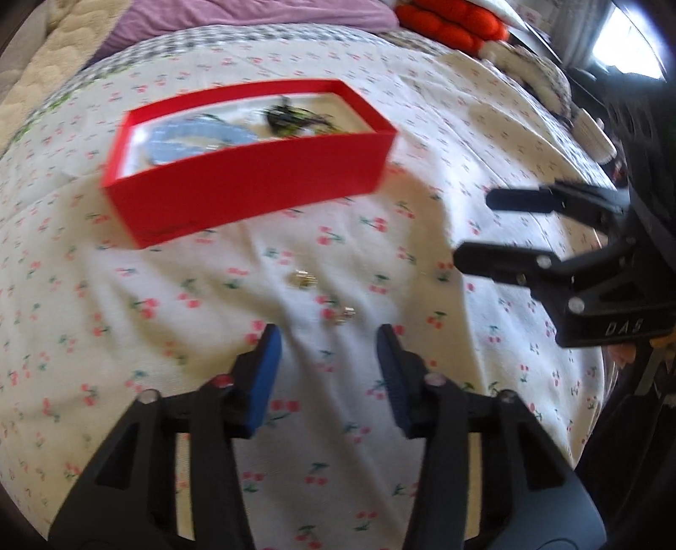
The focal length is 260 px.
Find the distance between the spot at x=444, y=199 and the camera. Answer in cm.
17.6 centimeters
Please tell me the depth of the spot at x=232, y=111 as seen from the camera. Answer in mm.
162 millimeters
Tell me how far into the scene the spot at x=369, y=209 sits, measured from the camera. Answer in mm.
180 millimeters
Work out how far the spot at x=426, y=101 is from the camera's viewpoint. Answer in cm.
29.8 centimeters
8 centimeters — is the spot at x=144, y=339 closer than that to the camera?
no
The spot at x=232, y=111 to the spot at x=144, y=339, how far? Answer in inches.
6.5 inches
